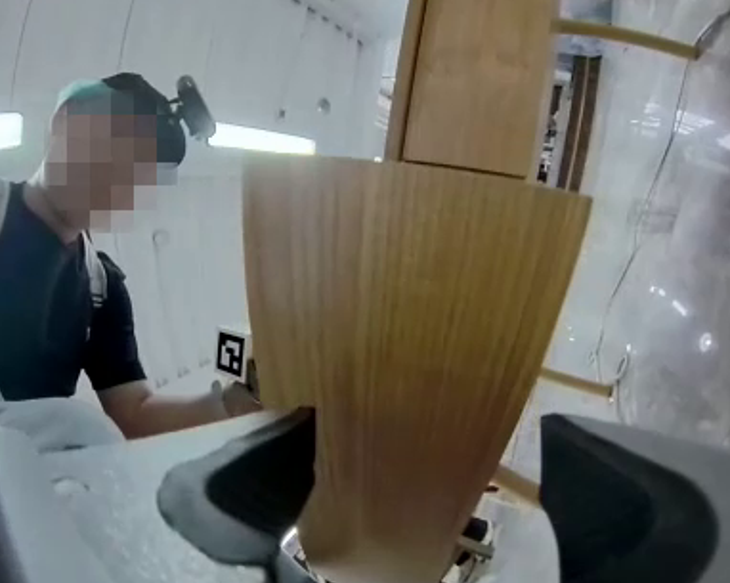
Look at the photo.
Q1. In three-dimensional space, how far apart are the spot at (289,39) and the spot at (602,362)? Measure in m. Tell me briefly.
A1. Around 3.71 m.

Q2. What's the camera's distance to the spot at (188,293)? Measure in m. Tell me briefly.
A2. Depth: 2.60 m.

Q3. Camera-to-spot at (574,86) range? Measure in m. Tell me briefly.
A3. About 1.97 m from the camera.

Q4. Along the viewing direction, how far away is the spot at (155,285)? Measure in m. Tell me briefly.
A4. Around 2.30 m.

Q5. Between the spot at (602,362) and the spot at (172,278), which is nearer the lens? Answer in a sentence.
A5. The spot at (602,362) is the nearer one.

